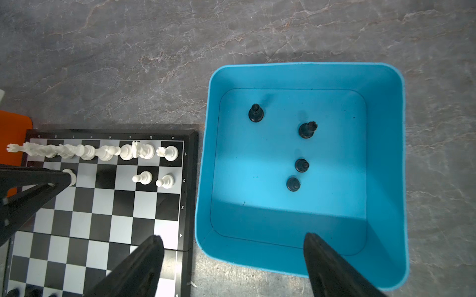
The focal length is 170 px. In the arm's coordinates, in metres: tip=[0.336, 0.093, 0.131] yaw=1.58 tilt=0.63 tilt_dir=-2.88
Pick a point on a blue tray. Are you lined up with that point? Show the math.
Blue tray: at (255, 219)
Where the gripper would land if lowered vertically: (247, 203)
Offset right in the picture: about 0.010 m
Offset up in the picture: about -0.017 m
Picture right, in the arm's axes = (cos(yaw), sin(yaw)) = (cos(1.58), sin(1.58)) = (-0.009, 1.000)
Picture up, in the arm's axes = (-sin(yaw), cos(yaw)) = (-1.000, -0.009)
Move = offset right * picture right + offset up * picture up = 0.010 * (-0.009, 1.000) + (-0.017) * (-1.000, -0.009) = (0.017, 0.010) m
New position = tip + move = (0.336, 0.093) + (0.017, 0.010) = (0.353, 0.103) m
Length of the move = sqrt(0.017^2 + 0.010^2) = 0.01972 m
Lined up (within 0.02 m)? 0.01972 < 0.02, so yes
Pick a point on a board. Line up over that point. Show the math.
Board: at (93, 224)
Where the gripper would land if lowered vertically: (247, 203)
Offset right in the picture: about -0.206 m
Offset up in the picture: about -0.029 m
Picture right, in the arm's axes = (cos(yaw), sin(yaw)) = (cos(1.58), sin(1.58)) = (-0.009, 1.000)
Picture up, in the arm's axes = (-sin(yaw), cos(yaw)) = (-1.000, -0.009)
Move = offset right * picture right + offset up * picture up = -0.206 * (-0.009, 1.000) + (-0.029) * (-1.000, -0.009) = (0.031, -0.206) m
New position = tip + move = (0.336, 0.093) + (0.031, -0.206) = (0.367, -0.113) m
Length of the move = sqrt(0.031^2 + (-0.206)^2) = 0.208 m
Lined up to begin with (within 0.02 m)? 0.208 >= 0.02, so no
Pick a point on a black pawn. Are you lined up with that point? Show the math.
Black pawn: at (308, 128)
Where the gripper would land if lowered vertically: (247, 203)
Offset right in the picture: about 0.071 m
Offset up in the picture: about 0.082 m
Picture right, in the arm's axes = (cos(yaw), sin(yaw)) = (cos(1.58), sin(1.58)) = (-0.009, 1.000)
Picture up, in the arm's axes = (-sin(yaw), cos(yaw)) = (-1.000, -0.009)
Move = offset right * picture right + offset up * picture up = 0.071 * (-0.009, 1.000) + 0.082 * (-1.000, -0.009) = (-0.083, 0.070) m
New position = tip + move = (0.336, 0.093) + (-0.083, 0.070) = (0.253, 0.163) m
Length of the move = sqrt((-0.083)^2 + 0.070^2) = 0.109 m
Lined up (within 0.02 m)? 0.109 >= 0.02, so no
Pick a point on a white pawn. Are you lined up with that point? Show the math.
White pawn: at (144, 177)
Where the gripper would land if lowered vertically: (247, 203)
Offset right in the picture: about -0.127 m
Offset up in the picture: about 0.030 m
Picture right, in the arm's axes = (cos(yaw), sin(yaw)) = (cos(1.58), sin(1.58)) = (-0.009, 1.000)
Picture up, in the arm's axes = (-sin(yaw), cos(yaw)) = (-1.000, -0.009)
Move = offset right * picture right + offset up * picture up = -0.127 * (-0.009, 1.000) + 0.030 * (-1.000, -0.009) = (-0.029, -0.127) m
New position = tip + move = (0.336, 0.093) + (-0.029, -0.127) = (0.307, -0.034) m
Length of the move = sqrt((-0.029)^2 + (-0.127)^2) = 0.130 m
Lined up (within 0.02 m)? 0.130 >= 0.02, so no
